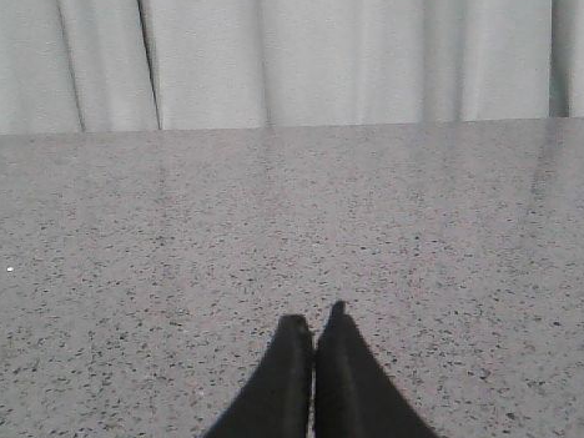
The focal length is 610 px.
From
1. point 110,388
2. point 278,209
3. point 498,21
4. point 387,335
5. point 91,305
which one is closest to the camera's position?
point 110,388

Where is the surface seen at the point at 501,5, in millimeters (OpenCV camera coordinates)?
(200, -204, 573)

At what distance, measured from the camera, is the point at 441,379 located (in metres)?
0.257

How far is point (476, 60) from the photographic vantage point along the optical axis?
1.967 ft

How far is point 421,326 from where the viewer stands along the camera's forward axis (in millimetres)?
293

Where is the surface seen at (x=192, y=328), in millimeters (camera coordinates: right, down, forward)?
(-47, 51, 296)

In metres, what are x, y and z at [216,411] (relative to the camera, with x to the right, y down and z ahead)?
(-0.029, 0.074, 0.245)

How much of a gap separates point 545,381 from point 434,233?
5.52 inches

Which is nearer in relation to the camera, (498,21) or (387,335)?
(387,335)

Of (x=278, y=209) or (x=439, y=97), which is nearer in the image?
(x=278, y=209)

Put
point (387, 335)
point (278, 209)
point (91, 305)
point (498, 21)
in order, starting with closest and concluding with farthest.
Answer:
1. point (387, 335)
2. point (91, 305)
3. point (278, 209)
4. point (498, 21)

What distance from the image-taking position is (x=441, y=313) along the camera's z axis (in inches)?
11.88

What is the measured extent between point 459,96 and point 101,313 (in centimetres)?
44.5

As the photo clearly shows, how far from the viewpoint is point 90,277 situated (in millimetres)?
343

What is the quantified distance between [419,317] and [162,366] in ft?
0.398

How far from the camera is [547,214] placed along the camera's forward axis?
0.406 m

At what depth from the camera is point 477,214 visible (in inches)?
16.07

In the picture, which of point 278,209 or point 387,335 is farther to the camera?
point 278,209

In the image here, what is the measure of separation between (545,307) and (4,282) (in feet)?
0.924

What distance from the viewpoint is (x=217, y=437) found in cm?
7.6

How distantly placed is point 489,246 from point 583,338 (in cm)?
9.3

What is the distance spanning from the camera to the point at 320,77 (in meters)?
0.615

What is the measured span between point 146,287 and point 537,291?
0.204m
